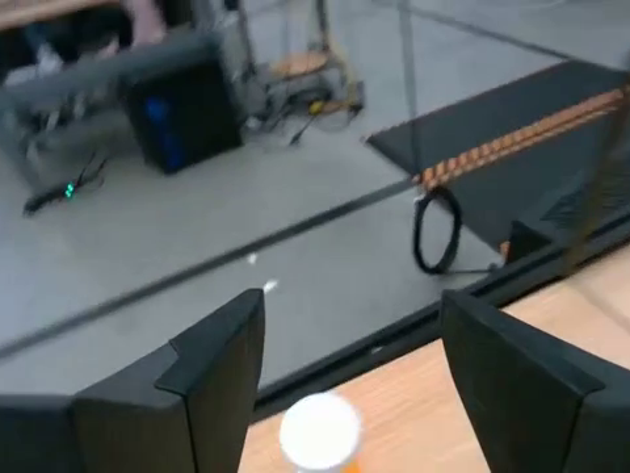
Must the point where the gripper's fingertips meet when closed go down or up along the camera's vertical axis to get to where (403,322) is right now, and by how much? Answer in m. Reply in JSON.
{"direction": "down", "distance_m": 0.032}

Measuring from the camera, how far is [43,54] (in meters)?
2.01

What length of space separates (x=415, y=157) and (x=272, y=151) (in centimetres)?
71.1

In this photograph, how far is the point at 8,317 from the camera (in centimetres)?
155.4

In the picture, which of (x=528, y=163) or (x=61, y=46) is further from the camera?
(x=61, y=46)

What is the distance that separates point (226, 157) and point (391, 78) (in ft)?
3.82

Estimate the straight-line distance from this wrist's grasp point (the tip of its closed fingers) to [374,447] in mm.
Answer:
110

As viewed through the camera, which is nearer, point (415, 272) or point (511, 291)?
point (511, 291)

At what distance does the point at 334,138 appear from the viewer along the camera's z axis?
2170 millimetres

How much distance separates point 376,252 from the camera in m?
1.51

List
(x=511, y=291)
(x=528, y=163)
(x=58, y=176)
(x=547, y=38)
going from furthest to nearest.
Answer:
(x=547, y=38) → (x=58, y=176) → (x=528, y=163) → (x=511, y=291)

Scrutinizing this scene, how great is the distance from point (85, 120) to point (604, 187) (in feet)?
8.21

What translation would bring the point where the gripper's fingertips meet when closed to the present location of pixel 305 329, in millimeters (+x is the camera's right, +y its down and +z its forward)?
(-40, 265, 1199)

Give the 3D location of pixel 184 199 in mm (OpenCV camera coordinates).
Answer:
(-603, -172, 1960)

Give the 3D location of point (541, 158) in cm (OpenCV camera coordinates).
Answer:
(94.2, -32.5, 177.1)

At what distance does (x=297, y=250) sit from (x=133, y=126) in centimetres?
106.1

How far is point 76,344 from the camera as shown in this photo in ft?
4.61

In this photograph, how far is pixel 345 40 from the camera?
3266mm

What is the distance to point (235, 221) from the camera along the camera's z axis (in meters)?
1.77

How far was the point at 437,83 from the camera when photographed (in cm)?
247.5

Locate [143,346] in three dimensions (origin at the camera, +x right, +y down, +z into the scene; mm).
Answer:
(-553, 354, 1360)

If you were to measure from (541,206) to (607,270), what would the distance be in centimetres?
50.4

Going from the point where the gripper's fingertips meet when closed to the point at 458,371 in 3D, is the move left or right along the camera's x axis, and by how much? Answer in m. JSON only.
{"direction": "right", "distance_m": 0.023}

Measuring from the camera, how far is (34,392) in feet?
4.23

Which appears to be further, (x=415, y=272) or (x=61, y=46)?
(x=61, y=46)

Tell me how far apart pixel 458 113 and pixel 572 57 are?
94.0cm

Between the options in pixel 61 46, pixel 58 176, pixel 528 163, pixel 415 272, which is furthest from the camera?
pixel 58 176
